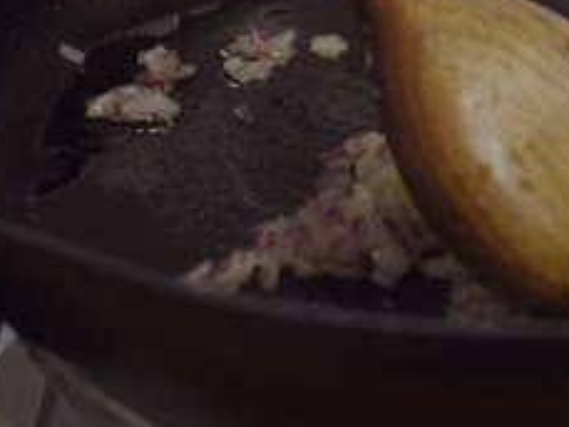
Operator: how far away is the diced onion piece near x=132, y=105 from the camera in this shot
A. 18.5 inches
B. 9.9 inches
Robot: A. 18.5 inches
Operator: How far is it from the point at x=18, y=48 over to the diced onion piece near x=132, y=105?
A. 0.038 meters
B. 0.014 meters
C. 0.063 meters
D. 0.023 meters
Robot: A. 0.038 meters
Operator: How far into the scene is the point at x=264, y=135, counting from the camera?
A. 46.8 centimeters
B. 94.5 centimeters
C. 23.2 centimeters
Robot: A. 46.8 centimeters
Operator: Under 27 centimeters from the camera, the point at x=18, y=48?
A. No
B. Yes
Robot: A. No
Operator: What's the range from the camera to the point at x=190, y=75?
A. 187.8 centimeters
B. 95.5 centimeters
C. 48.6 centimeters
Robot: C. 48.6 centimeters
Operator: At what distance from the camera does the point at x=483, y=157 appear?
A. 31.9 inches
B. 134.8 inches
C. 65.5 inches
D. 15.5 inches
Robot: D. 15.5 inches
